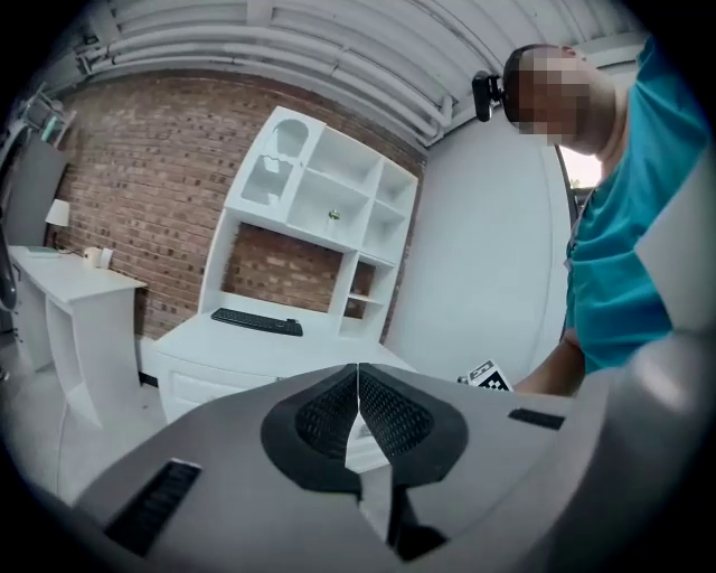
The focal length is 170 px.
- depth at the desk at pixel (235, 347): 0.501 m
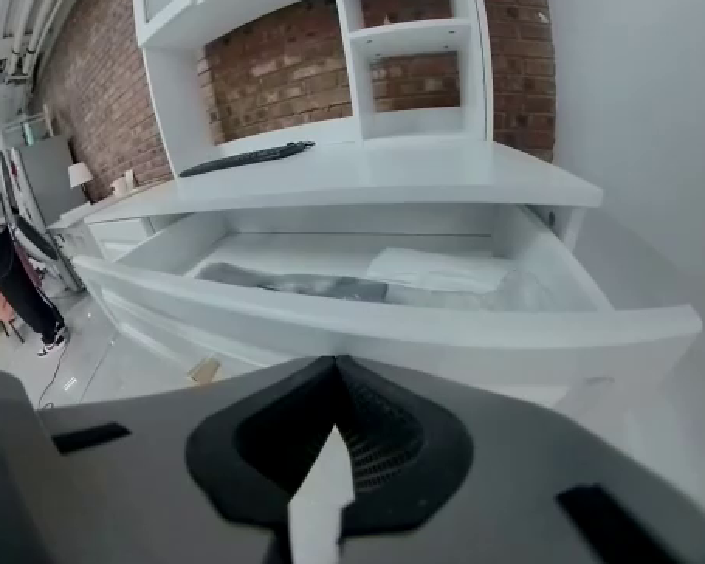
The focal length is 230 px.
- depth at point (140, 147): 0.972 m
